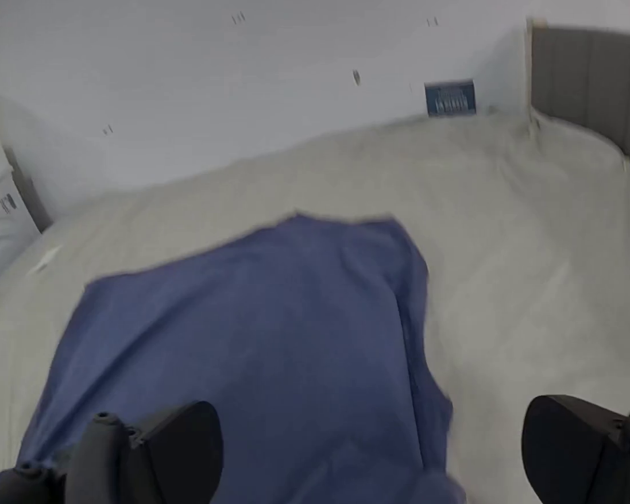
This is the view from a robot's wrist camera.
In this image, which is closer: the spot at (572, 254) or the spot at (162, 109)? The spot at (572, 254)
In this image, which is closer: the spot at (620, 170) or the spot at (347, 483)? The spot at (347, 483)
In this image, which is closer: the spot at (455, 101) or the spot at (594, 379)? The spot at (594, 379)
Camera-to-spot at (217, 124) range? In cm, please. ~107.9 centimeters
